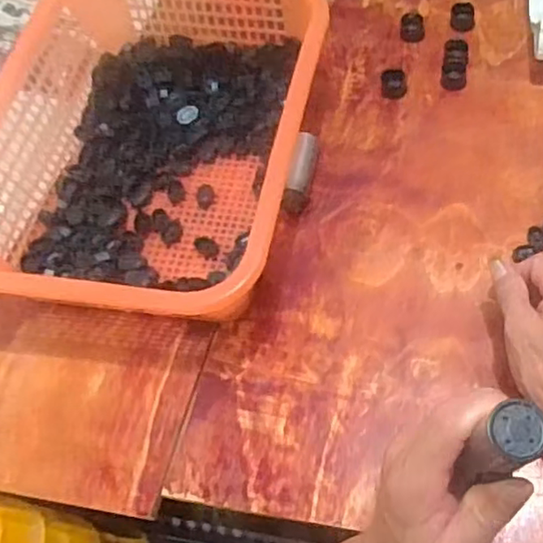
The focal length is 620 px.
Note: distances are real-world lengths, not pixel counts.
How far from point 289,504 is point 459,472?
19.8 cm

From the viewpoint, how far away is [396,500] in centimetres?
27.6

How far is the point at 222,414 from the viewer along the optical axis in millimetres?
496

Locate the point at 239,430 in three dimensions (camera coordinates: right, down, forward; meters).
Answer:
(-0.019, 0.127, 0.486)

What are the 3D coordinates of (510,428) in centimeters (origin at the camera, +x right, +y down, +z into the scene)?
(9.7, 6.4, 22.8)

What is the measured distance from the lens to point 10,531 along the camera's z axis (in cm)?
49.6

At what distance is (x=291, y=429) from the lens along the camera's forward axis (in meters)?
0.474

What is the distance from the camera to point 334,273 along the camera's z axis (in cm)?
53.7

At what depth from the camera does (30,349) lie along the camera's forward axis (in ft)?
1.834

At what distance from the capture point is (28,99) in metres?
0.606

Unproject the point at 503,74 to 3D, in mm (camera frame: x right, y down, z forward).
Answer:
(236, -194, 603)

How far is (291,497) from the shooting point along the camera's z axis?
445 millimetres

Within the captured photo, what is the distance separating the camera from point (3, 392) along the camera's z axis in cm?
54.9

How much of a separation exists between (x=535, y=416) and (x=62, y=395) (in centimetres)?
40.6
